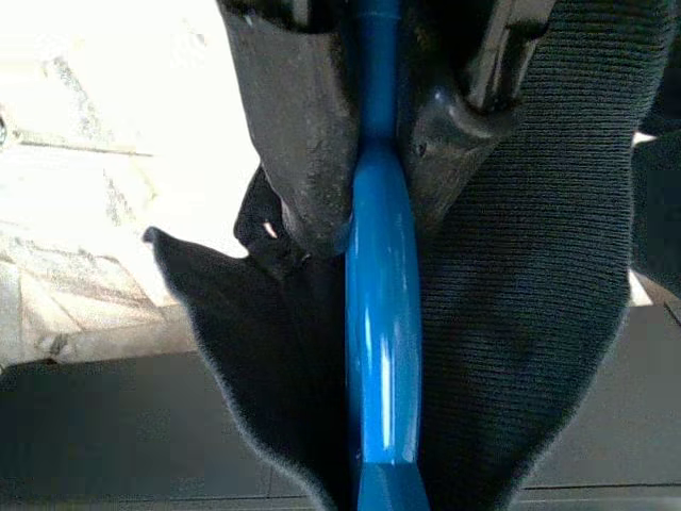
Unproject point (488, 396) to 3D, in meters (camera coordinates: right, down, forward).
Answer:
(0.032, 0.029, 0.092)

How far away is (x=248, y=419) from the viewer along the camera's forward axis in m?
0.073

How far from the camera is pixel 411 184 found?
0.218ft

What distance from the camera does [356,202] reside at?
6.3 centimetres

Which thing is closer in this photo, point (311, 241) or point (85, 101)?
point (311, 241)

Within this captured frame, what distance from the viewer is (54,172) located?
952 mm

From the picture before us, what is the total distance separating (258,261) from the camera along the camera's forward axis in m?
0.111

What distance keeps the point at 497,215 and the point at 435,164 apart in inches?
1.64

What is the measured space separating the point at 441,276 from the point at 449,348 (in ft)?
0.056

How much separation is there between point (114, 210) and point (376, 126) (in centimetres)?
109.2

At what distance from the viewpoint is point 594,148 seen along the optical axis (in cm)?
9.4

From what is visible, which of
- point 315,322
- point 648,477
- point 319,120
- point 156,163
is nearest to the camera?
point 319,120

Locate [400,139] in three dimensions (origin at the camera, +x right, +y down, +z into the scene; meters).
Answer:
(0.009, -0.018, 0.064)

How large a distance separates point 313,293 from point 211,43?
2.584ft

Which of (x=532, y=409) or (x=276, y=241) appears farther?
(x=276, y=241)

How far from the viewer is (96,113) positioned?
85.7 centimetres

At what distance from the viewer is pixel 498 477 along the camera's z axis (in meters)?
0.086
